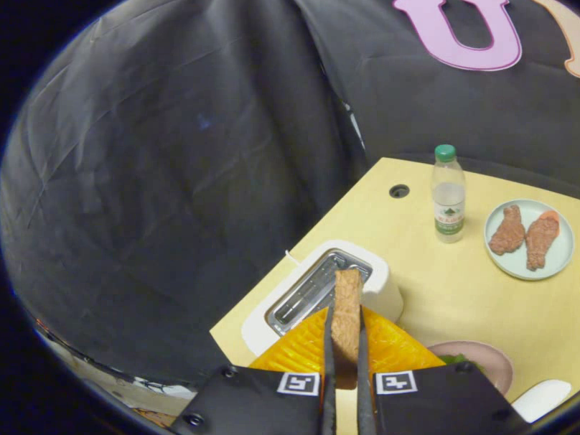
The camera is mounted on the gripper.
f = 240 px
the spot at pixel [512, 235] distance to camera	29.2 cm
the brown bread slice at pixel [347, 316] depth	11.8 cm
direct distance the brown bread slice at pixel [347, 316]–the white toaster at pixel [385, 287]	16.2 cm
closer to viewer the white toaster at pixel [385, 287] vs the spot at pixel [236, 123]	the white toaster at pixel [385, 287]
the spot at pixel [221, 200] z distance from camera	66.5 cm
